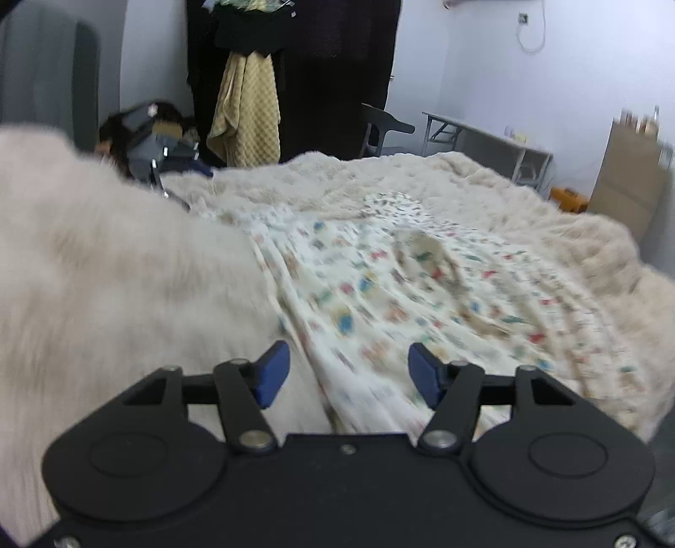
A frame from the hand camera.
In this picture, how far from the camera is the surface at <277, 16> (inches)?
44.6in.

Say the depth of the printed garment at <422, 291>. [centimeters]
35.8cm.

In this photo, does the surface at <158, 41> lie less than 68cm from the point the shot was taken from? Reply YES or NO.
NO.

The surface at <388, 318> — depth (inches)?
10.7in.

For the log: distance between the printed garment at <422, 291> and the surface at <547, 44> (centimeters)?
237.2cm.

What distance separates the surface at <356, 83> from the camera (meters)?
1.986m.

